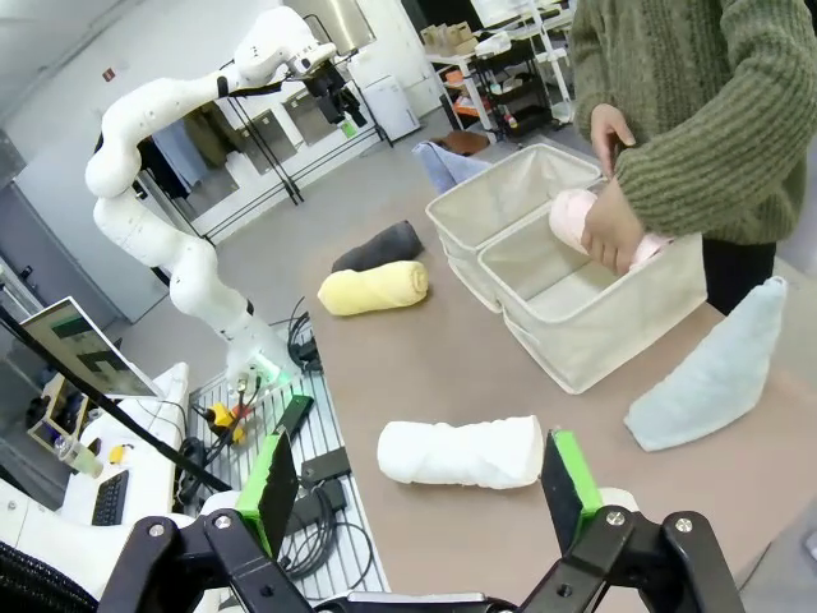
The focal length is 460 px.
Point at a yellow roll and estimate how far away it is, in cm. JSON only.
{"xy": [398, 284], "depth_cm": 86.8}
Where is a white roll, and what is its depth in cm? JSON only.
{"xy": [489, 454], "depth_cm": 52.1}
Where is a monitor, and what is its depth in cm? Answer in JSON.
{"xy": [60, 328], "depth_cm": 94.7}
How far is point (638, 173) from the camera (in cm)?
46.4
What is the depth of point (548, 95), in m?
3.114
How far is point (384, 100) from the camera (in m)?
4.015
